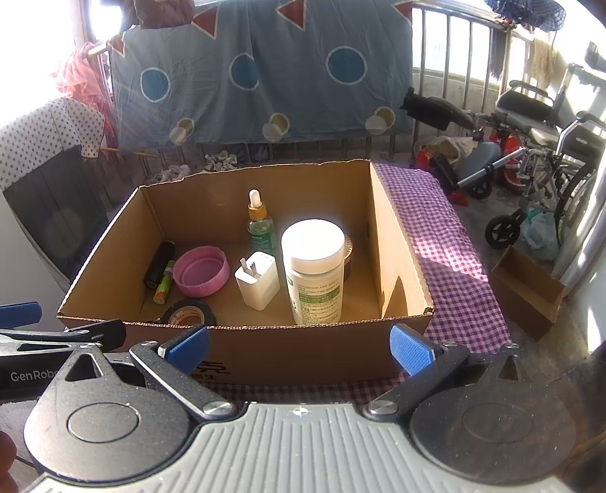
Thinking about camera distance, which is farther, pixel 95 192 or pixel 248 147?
pixel 248 147

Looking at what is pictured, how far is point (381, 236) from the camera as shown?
0.890 feet

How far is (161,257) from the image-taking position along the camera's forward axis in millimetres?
343

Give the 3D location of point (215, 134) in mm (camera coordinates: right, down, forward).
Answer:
(-469, -687, 1403)

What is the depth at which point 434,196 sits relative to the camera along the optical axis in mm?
419

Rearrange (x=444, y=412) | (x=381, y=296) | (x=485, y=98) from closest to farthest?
(x=444, y=412), (x=381, y=296), (x=485, y=98)

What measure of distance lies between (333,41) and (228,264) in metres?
1.28

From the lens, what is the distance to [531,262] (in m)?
0.75

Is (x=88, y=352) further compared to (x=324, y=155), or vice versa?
(x=324, y=155)

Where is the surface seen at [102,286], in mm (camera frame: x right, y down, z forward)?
(-201, 27, 237)

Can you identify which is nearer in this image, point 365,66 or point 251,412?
point 251,412

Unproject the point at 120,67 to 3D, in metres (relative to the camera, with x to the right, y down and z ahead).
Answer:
(-1.010, -1.073, 1.072)

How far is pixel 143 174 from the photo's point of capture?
1.56 m

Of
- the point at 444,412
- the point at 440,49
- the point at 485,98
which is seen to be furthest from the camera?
the point at 485,98

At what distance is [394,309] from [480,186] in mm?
1266

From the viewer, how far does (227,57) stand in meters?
1.11

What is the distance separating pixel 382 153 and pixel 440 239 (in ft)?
4.36

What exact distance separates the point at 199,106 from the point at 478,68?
1544 mm

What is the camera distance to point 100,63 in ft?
3.45

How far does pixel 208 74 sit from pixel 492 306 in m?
1.51

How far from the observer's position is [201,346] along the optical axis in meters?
0.10

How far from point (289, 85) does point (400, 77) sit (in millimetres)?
558

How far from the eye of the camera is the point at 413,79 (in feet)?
3.85
